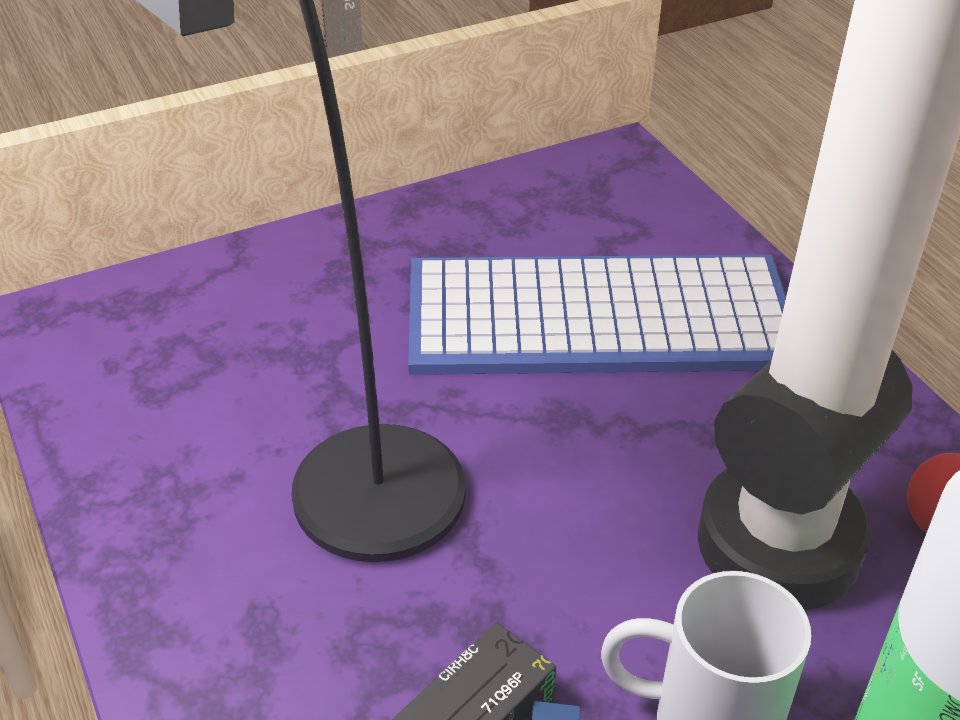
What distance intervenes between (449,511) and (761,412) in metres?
0.23

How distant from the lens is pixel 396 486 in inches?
33.13

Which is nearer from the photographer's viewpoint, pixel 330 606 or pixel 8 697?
pixel 330 606

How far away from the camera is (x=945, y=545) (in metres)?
0.54

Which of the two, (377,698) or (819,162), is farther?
(377,698)

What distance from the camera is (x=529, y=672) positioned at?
713mm

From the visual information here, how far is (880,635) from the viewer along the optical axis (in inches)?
30.61

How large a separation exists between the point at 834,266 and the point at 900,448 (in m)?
0.31

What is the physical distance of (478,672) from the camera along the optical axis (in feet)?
2.34

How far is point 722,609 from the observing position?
2.328 feet

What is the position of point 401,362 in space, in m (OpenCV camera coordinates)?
(-0.060, 0.002, 0.959)

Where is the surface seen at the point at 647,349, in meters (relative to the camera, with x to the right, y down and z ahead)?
(0.127, -0.008, 0.948)

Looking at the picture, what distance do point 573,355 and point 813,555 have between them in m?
0.25

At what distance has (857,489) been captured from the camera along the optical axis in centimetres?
86.7

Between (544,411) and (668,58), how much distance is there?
203.0 cm

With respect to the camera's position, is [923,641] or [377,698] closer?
[923,641]

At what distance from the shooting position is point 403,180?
1130 mm

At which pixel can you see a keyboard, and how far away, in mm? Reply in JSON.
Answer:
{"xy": [593, 314], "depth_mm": 976}
